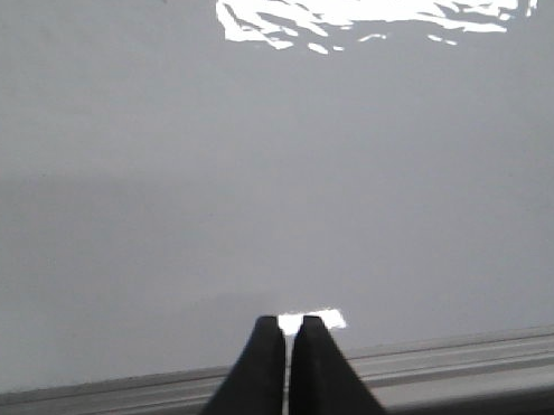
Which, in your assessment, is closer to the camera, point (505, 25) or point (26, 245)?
point (26, 245)

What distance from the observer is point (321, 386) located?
0.085 metres

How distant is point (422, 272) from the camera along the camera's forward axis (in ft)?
0.580

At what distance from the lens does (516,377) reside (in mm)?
167

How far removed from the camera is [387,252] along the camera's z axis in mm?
177

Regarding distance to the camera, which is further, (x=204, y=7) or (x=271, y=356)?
(x=204, y=7)

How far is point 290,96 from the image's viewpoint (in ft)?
0.597

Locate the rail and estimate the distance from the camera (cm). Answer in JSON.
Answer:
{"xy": [489, 356], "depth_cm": 17.1}

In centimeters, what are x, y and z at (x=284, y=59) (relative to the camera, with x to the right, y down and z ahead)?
(0.3, -4.9, 18.4)

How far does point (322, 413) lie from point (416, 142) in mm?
125

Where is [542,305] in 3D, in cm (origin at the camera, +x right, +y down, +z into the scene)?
(8.6, 3.2, 18.0)

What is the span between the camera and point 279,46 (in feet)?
0.605

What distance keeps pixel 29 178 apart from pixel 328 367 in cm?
12.1

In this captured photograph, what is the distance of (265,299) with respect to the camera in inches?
6.80

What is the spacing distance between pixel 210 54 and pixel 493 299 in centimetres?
12.1

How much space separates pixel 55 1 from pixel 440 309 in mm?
156

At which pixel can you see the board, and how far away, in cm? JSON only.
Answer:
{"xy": [266, 176], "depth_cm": 17.8}

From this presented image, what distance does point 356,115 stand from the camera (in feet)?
0.603
